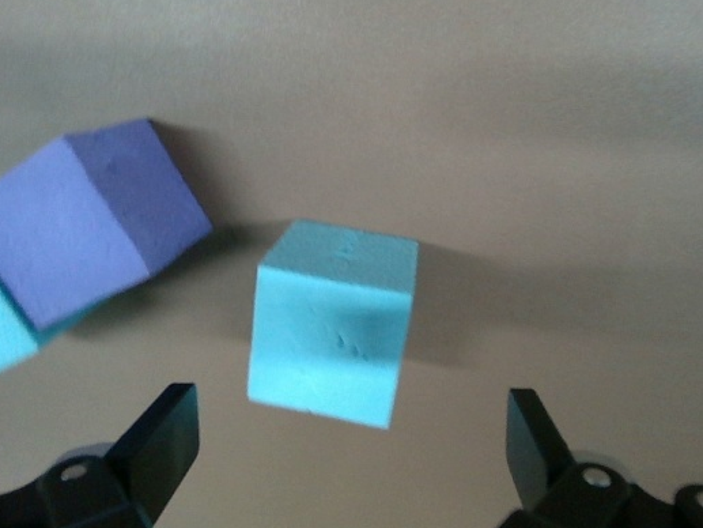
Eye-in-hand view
Distance, the purple block near x=84, y=218 to the cyan block near x=335, y=323 (inches)? Just the number.
4.0

Looking at the cyan block near x=335, y=323, how wide is it (inches)? Just the number.
2.3

Give the depth of the purple block near x=84, y=218 relative to the camera. Measure in inches. Just the number.
7.7

